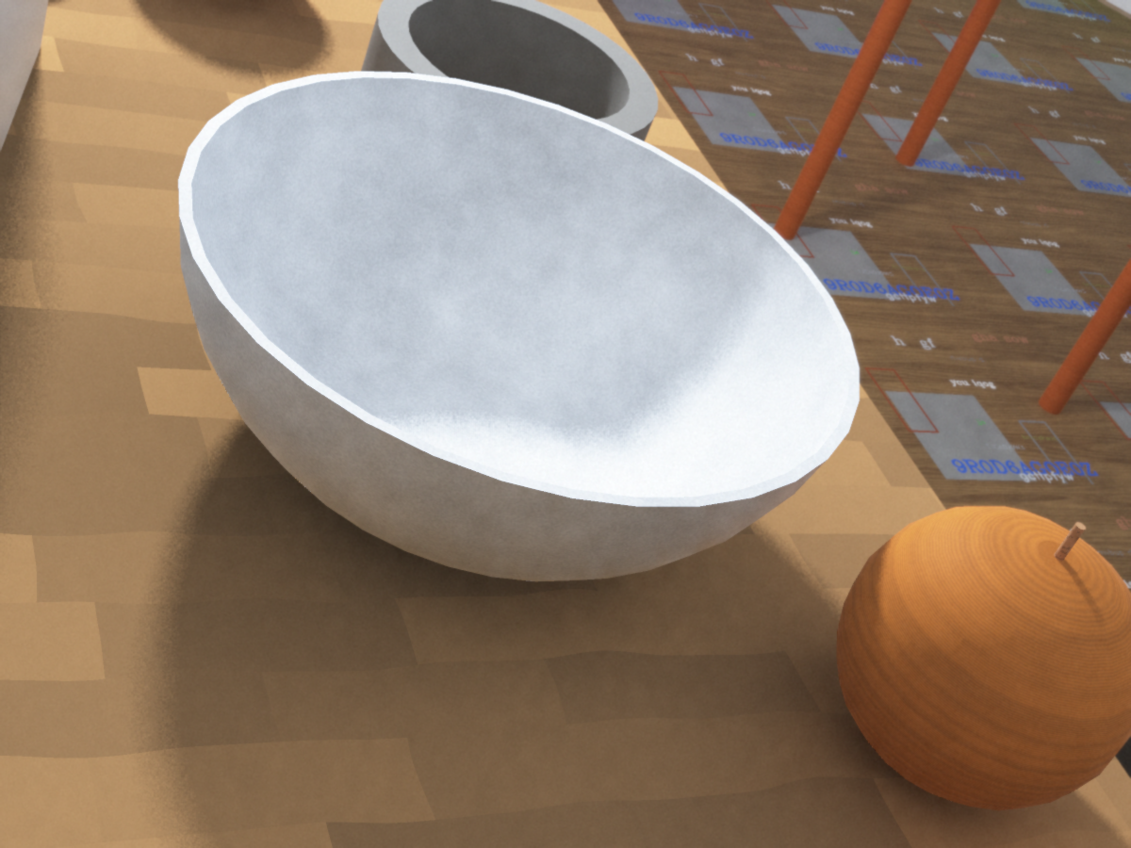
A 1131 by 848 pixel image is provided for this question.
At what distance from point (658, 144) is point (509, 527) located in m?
0.314

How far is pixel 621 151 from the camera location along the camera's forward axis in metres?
0.492

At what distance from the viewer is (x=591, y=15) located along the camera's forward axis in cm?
71.8

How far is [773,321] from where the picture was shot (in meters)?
0.470

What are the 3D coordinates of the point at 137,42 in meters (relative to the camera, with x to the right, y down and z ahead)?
(-0.145, -0.129, 0.573)

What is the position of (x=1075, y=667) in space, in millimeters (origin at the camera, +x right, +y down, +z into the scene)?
(114, 55, 378)

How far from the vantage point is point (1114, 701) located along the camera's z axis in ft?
1.257

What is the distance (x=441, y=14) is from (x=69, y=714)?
0.994ft

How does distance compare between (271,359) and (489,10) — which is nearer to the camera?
(271,359)

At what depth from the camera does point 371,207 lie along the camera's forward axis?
482 mm

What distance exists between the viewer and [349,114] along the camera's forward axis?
1.537 ft

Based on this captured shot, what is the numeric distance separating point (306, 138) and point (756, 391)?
14.1cm

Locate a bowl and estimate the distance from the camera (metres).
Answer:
(504,325), 0.496 metres

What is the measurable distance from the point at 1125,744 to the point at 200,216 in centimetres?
113.4

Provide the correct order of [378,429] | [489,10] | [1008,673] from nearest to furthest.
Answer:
[378,429] < [1008,673] < [489,10]

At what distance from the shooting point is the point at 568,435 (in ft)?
1.562

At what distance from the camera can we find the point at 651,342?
491 millimetres

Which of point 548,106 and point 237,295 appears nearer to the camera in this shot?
point 237,295
